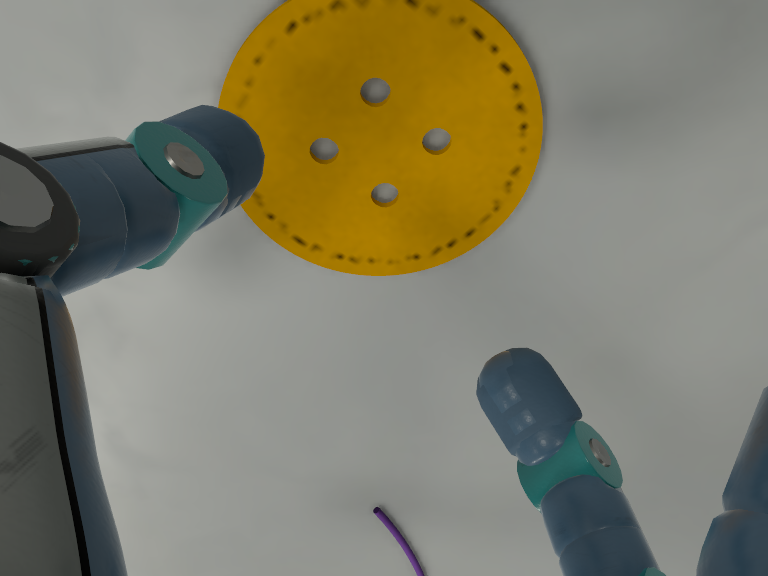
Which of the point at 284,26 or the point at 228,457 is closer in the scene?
the point at 284,26

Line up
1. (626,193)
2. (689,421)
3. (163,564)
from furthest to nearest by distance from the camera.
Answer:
(163,564) → (689,421) → (626,193)

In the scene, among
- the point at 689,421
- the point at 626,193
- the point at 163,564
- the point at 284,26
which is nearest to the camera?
the point at 284,26

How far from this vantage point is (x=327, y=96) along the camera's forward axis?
16.2 cm

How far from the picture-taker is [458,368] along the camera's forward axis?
21.7 centimetres

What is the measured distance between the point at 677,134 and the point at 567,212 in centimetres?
3.1

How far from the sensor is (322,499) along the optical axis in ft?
0.833

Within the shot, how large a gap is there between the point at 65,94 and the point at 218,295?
0.063 meters

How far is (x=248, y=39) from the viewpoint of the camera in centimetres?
15.4

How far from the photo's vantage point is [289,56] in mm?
156

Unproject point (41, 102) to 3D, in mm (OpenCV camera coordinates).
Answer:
(-77, -42, 163)

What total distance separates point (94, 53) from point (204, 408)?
4.37 inches

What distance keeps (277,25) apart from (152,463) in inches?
6.02

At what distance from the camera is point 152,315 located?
202mm

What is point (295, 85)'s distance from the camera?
0.525ft

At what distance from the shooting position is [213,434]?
0.232 m

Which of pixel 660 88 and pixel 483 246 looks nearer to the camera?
pixel 660 88

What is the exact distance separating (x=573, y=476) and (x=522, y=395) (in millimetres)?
16

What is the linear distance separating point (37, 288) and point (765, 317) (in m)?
0.201

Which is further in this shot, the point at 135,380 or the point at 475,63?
the point at 135,380

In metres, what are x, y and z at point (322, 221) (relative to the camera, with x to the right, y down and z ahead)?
(-0.015, -0.017, 0.182)

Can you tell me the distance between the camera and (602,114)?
0.168 m

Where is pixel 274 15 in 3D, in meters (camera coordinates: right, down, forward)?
(-0.023, -0.056, 0.151)
